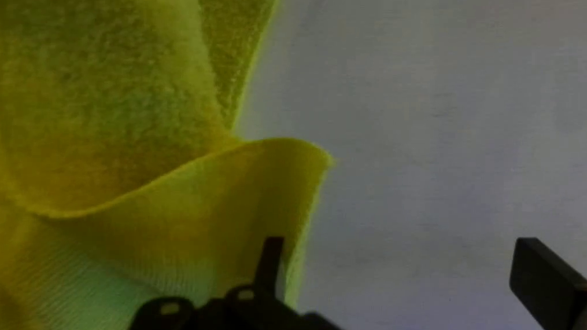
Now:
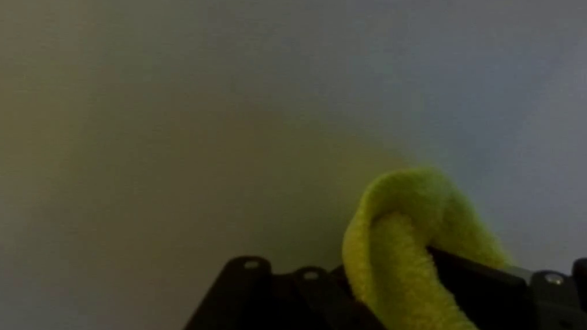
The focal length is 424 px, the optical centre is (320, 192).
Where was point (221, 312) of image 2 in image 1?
on the gripper
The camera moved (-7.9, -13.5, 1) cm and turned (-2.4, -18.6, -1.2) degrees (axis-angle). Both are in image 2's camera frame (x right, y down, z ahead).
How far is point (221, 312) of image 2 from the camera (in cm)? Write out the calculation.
In image 1: it moves with the camera, so can't triangulate
Depth by eye ≈ 10.5 cm
